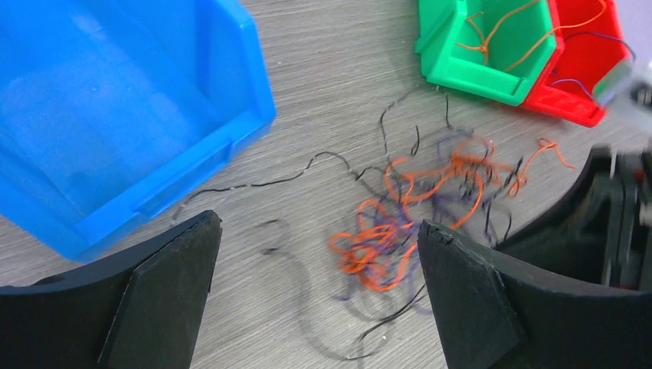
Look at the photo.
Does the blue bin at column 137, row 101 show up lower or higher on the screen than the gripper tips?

Higher

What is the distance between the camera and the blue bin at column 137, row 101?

Approximately 263 millimeters

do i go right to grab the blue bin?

Nope

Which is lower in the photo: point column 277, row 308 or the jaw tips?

Point column 277, row 308

